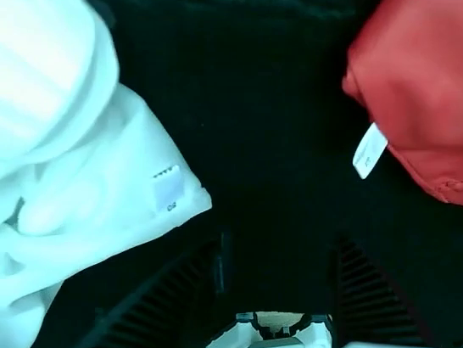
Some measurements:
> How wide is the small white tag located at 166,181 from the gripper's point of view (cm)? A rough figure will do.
1
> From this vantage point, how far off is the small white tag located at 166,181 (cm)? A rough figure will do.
14
